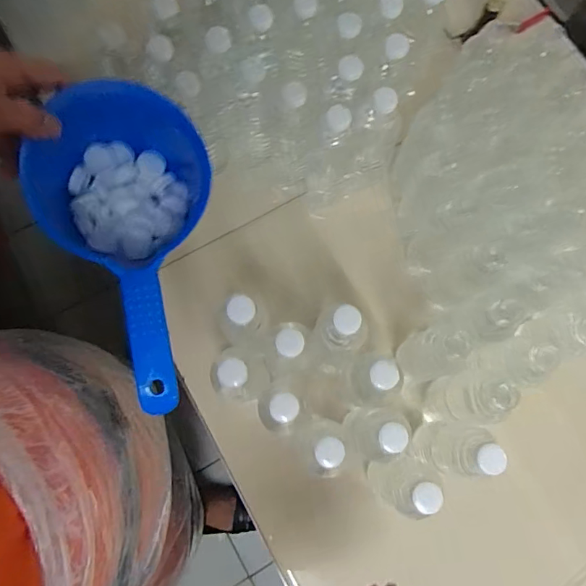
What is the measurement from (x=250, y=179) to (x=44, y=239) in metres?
1.207

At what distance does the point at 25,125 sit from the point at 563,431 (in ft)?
2.922

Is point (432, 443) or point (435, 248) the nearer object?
point (432, 443)

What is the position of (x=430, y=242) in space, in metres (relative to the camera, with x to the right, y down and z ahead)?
(0.180, -0.066, 0.627)

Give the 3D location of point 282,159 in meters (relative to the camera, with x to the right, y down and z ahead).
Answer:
(-0.014, -0.183, 0.653)

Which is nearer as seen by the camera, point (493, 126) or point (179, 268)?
point (493, 126)

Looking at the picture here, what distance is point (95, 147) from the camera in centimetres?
45.6

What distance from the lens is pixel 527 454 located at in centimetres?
84.1

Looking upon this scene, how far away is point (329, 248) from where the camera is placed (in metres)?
0.697

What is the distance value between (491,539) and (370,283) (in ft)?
1.639

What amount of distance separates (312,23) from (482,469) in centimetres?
52.7

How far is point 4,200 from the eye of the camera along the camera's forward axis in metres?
1.508

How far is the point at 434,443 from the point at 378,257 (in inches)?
10.38

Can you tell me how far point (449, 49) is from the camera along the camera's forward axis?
656mm

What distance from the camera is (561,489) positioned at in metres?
0.783

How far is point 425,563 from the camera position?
825mm

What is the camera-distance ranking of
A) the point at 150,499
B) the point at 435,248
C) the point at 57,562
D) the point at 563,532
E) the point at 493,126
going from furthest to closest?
the point at 563,532
the point at 435,248
the point at 493,126
the point at 150,499
the point at 57,562

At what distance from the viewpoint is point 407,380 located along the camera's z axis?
2.017 feet

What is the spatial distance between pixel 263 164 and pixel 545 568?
0.738 metres

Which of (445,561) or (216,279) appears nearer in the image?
(216,279)

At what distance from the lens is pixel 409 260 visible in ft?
2.155

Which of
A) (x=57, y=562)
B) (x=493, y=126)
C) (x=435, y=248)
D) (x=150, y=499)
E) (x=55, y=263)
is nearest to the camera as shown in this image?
(x=57, y=562)

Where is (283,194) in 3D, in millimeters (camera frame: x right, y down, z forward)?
(-14, -139, 679)
